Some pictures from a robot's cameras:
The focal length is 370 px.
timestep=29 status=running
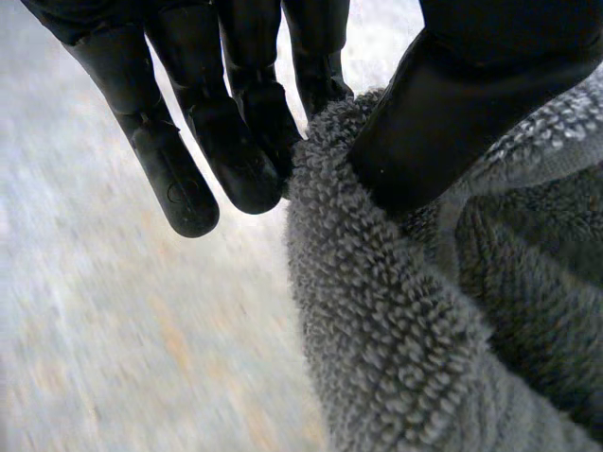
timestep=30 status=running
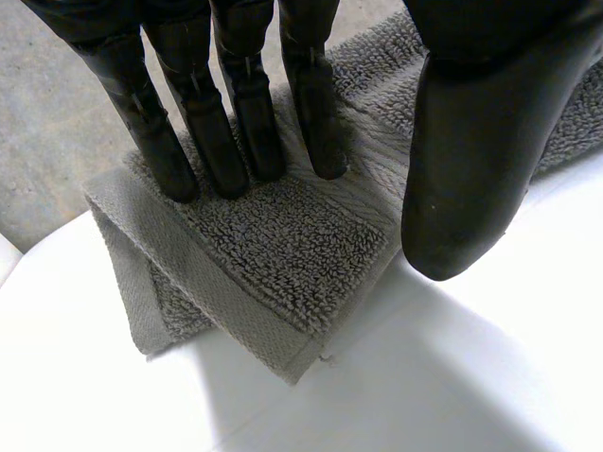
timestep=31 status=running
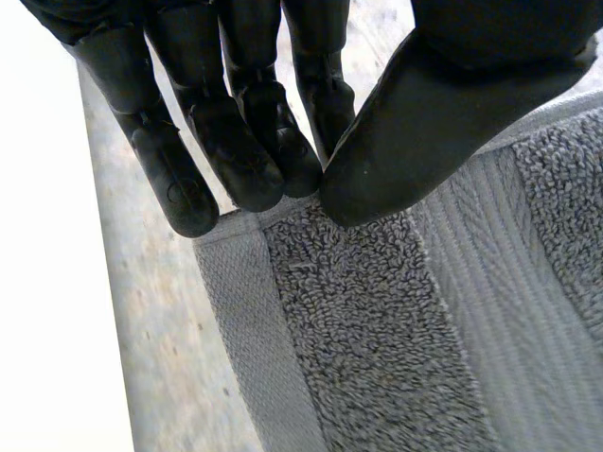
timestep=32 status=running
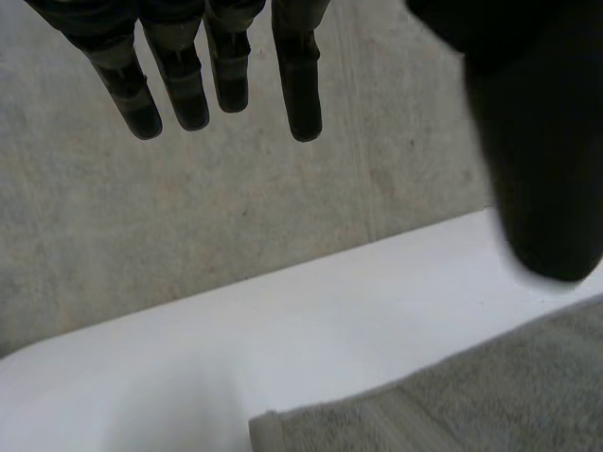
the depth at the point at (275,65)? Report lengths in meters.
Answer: 0.542 m
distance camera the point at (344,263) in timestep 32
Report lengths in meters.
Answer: 0.565 m
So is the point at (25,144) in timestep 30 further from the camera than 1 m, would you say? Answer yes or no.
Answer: No
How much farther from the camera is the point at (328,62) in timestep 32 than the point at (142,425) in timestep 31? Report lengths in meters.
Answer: 0.117 m
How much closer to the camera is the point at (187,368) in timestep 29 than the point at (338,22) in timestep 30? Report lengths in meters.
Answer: 0.179 m
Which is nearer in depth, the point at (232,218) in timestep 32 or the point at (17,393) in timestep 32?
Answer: The point at (17,393) in timestep 32
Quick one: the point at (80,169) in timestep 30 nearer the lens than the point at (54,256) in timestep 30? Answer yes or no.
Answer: No
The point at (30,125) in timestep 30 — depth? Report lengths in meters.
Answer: 0.519 m
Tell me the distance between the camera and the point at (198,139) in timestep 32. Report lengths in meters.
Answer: 0.520 m
